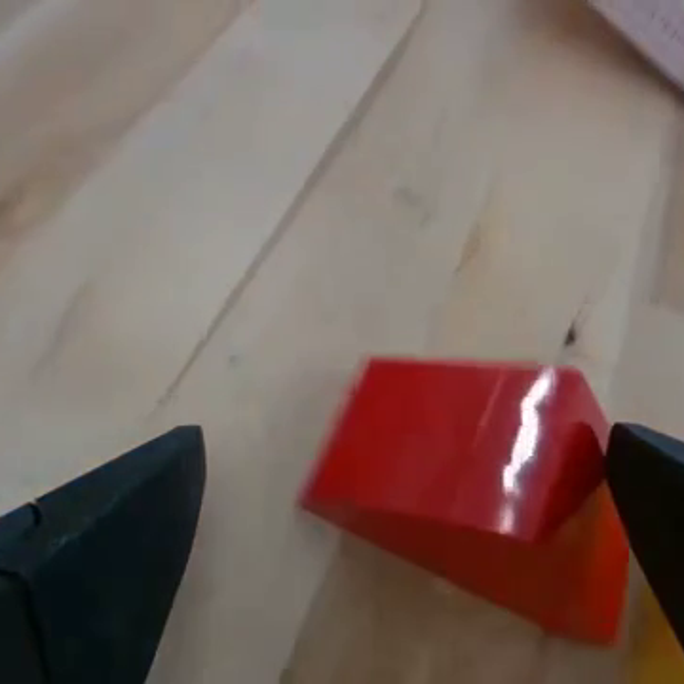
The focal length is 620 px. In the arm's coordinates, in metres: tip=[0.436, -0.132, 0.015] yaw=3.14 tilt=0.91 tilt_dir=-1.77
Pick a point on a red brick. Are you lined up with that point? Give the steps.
Red brick: at (479, 483)
Where the gripper would land, going straight down: (416, 454)
Offset right in the image ~ 0.007 m
Offset up in the image ~ -0.008 m
Image right, in the arm's axes = (cos(yaw), sin(yaw)) = (cos(3.14), sin(3.14)) = (-1.000, 0.002)
Image up, in the arm's axes = (-sin(yaw), cos(yaw)) = (-0.002, -1.000)
Move = offset right * image right + offset up * image up = 0.007 * (-1.000, 0.002) + (-0.008) * (-0.002, -1.000) = (-0.007, 0.008) m
New position = tip + move = (0.436, -0.132) + (-0.007, 0.008) = (0.429, -0.124) m
Distance to move = sqrt((-0.007)**2 + 0.008**2) = 0.011 m
Lined up (within 0.02 m)? 0.011 < 0.02, so yes
